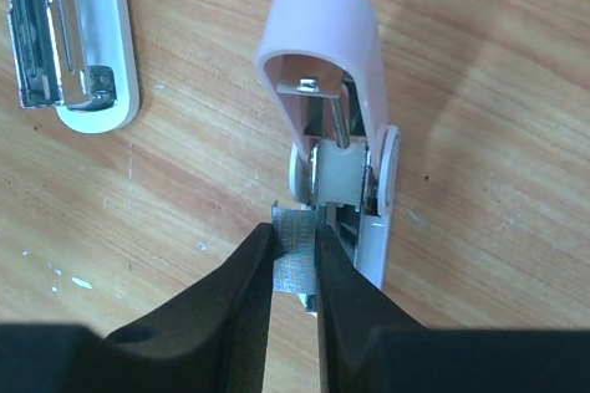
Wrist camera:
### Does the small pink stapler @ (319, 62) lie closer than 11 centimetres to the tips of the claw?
Yes.

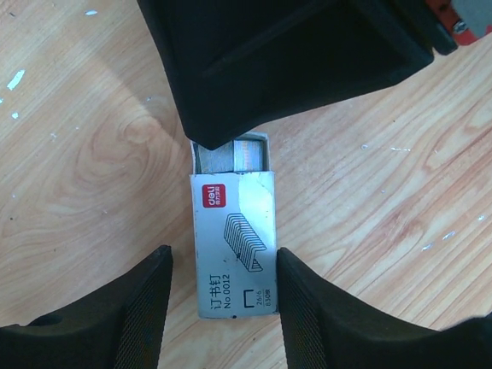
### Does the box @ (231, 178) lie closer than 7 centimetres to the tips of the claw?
Yes.

